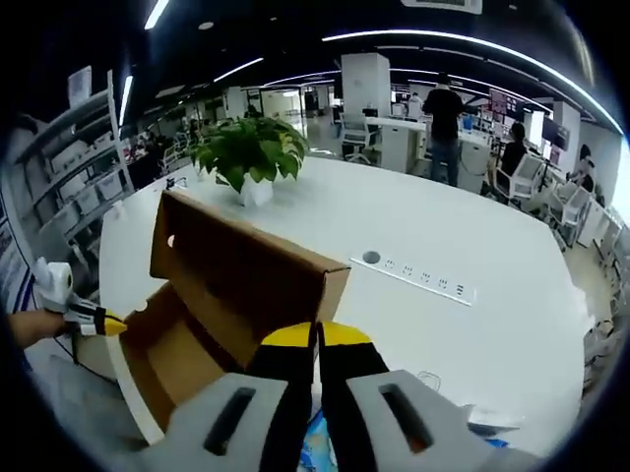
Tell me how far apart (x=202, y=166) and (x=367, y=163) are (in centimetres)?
310.5

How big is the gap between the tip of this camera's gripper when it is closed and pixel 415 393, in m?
0.086

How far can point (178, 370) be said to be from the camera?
0.235 meters

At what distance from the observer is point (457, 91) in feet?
12.195

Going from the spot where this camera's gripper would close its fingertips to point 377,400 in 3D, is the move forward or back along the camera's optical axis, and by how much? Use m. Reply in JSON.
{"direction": "back", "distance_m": 0.083}

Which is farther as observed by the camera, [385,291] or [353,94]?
[353,94]

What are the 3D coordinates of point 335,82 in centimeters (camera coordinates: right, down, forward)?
(53.0, -415.8, 461.1)

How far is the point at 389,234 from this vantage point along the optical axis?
0.508 metres

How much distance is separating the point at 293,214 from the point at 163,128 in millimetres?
6450

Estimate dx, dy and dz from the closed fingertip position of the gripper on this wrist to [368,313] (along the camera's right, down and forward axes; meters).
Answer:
(0.080, 0.085, 0.205)

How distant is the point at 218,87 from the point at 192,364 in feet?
23.103

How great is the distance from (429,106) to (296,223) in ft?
7.431

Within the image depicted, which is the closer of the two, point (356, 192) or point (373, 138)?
point (356, 192)

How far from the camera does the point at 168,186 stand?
0.983 meters

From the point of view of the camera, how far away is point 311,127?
5.121 m

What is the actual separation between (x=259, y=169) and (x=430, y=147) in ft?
7.872

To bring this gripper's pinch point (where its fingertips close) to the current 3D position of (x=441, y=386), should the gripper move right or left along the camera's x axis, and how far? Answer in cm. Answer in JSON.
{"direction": "right", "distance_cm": 17.5}

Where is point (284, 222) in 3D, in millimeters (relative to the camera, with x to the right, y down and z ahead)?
(-88, -28, 588)

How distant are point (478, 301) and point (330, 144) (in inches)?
173.95

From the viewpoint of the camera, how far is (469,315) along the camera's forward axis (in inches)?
11.40

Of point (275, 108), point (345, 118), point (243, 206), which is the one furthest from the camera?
point (275, 108)

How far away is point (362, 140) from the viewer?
295.8 centimetres

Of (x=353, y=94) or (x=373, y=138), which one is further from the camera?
(x=353, y=94)

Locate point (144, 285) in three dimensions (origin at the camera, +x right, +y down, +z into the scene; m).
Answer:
(-0.455, 0.141, 0.396)

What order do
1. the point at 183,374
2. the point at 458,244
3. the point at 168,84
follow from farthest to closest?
the point at 168,84
the point at 458,244
the point at 183,374

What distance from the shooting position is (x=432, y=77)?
3935 millimetres

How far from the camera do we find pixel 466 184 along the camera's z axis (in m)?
2.243
